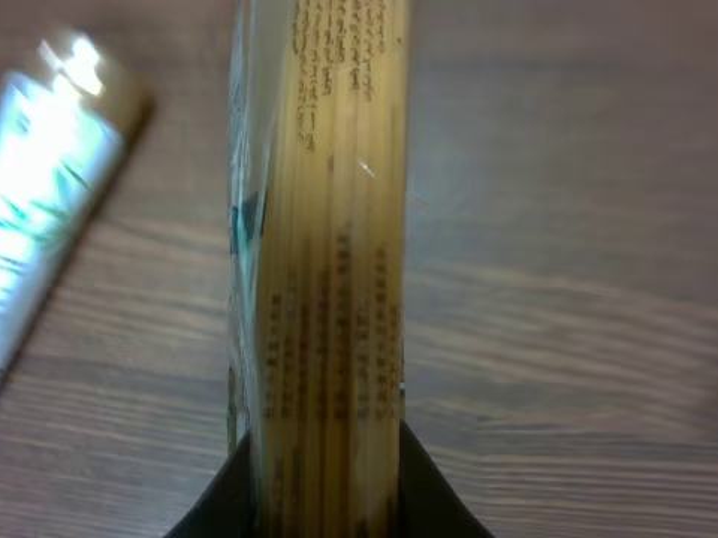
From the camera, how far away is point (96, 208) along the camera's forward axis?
0.758 ft

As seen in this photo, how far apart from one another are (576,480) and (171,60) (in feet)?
0.956

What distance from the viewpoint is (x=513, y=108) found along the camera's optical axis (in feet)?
0.828

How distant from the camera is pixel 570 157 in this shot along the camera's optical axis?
0.254 m

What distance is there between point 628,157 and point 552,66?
0.201 feet

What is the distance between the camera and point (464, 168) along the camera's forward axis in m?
0.248

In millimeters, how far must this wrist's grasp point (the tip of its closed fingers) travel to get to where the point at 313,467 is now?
32

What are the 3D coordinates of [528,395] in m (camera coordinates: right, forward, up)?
(0.084, 0.245, -0.063)

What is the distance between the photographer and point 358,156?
2.71 inches

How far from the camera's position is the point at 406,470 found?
0.071 metres

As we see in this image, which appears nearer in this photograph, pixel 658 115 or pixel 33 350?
pixel 33 350

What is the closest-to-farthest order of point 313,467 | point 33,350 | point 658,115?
point 313,467, point 33,350, point 658,115

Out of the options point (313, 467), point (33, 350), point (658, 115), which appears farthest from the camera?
point (658, 115)

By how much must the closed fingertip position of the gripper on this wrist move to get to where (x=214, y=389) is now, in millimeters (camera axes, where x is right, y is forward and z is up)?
(-64, 137, -24)

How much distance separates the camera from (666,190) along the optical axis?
25.7 cm

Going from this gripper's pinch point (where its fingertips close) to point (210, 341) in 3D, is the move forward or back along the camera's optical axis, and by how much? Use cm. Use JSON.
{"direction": "forward", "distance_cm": 13.8}

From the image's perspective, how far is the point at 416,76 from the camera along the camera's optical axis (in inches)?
9.80

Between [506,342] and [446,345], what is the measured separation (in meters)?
0.030

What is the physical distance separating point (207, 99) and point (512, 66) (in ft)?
0.515

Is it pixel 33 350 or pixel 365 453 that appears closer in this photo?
pixel 365 453

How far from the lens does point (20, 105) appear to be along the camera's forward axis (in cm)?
18.8

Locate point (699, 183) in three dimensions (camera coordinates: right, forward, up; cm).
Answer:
(17.5, 25.9, 4.4)

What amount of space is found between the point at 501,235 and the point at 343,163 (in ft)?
0.637

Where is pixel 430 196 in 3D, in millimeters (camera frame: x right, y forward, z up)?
(35, 246, 36)

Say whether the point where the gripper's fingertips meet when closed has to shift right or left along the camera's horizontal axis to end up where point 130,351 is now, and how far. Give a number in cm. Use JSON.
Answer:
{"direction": "left", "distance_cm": 10.5}

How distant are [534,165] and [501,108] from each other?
34mm
